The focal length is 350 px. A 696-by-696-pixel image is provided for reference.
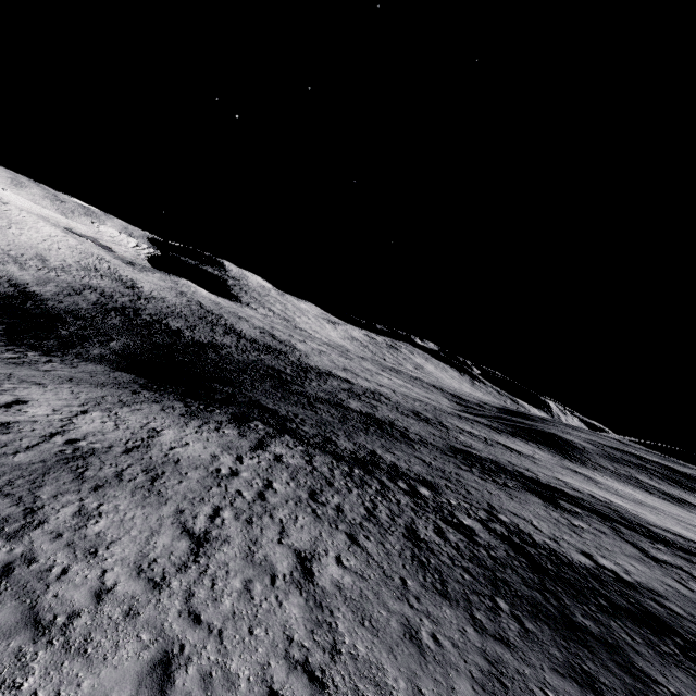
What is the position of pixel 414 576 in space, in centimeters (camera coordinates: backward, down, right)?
(-1165, 766, 224)

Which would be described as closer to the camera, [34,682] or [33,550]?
[34,682]

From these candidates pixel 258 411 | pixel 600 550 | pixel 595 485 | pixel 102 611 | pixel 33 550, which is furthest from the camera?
pixel 595 485

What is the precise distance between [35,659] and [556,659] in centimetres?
1196

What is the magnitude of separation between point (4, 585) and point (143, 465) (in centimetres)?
728

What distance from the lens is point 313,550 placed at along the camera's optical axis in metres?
11.4

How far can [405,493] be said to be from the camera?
19.7 meters

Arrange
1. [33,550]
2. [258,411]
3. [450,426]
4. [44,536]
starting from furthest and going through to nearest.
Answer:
[450,426] → [258,411] → [44,536] → [33,550]

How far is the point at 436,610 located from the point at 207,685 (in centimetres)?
680

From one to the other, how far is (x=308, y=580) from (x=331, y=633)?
1.83 metres

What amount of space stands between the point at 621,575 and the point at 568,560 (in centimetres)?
242

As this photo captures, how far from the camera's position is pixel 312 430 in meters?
29.2

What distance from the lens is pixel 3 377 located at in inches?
885

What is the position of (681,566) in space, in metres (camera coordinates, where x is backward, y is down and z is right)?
(-19.22, 12.04, 18.41)

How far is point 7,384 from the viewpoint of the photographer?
68.5 ft

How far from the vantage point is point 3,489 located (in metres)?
9.62

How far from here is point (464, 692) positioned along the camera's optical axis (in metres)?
7.65

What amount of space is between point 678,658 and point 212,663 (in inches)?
561

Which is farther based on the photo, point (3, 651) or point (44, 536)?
point (44, 536)

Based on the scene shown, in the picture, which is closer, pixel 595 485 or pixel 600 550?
pixel 600 550

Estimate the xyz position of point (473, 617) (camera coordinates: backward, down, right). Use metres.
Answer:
(-10.38, 8.03, 3.75)

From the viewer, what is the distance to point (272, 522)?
12.4 meters

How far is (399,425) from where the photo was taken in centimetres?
4191
